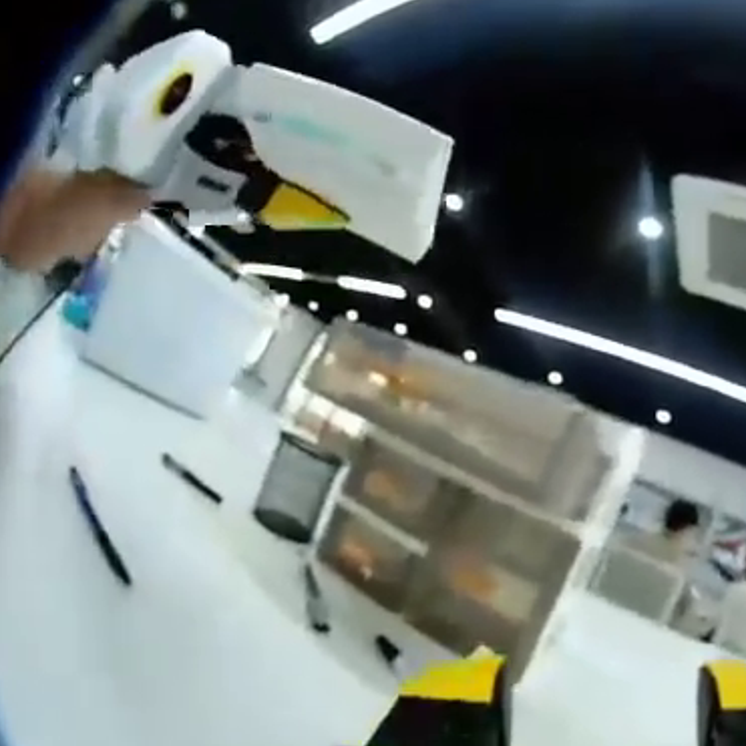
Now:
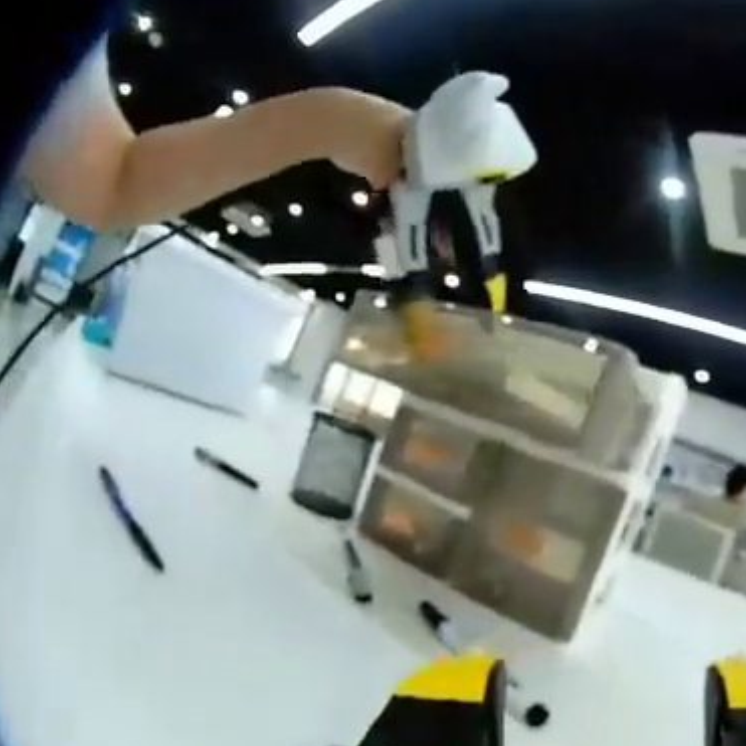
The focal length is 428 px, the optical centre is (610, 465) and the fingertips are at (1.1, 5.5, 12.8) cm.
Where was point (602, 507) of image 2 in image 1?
[557, 552]
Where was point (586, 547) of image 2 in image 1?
[539, 590]
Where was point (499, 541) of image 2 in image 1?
[454, 579]
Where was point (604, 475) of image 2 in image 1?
[561, 523]
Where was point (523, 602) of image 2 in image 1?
[476, 640]
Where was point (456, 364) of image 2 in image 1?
[420, 404]
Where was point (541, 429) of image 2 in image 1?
[501, 475]
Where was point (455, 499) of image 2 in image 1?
[413, 535]
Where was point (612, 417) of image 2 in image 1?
[571, 468]
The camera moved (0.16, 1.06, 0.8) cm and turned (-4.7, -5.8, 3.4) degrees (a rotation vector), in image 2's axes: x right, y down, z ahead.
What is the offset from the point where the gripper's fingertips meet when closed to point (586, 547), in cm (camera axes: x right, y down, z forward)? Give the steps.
Match in image 1: (539, 590)
Lens distortion: small
With the camera's turn undone = (539, 590) rotated by (4.7, 5.8, -3.4) degrees = (590, 554)
Disparity in y = 554 - 547 = 7 px, too small to triangulate
Estimated depth ≈ 31.6 cm
Right of the camera = (x - centre x) * depth / focal length = (586 - 610) * 31.6 / 428 = -1.8 cm
Down from the camera = (y - centre y) * depth / focal length = (547 - 465) * 31.6 / 428 = 6.1 cm
From the fingertips = (right, down, depth) - fingertips = (-1.8, 6.1, 31.6) - (1.1, 5.5, 12.8) = (-2.9, 0.6, 18.8) cm
Between the fingers? no
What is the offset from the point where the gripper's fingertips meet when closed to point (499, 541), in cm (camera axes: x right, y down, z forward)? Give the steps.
Match in image 1: (454, 579)
Lens distortion: too large to triangulate
Estimated depth ≈ 32.6 cm
Right of the camera ≈ -8.8 cm
Down from the camera ≈ 6.0 cm
From the fingertips = (right, down, depth) - fingertips = (-8.8, 6.0, 32.6) - (1.1, 5.5, 12.8) = (-9.9, 0.5, 19.8) cm
Between the fingers? no
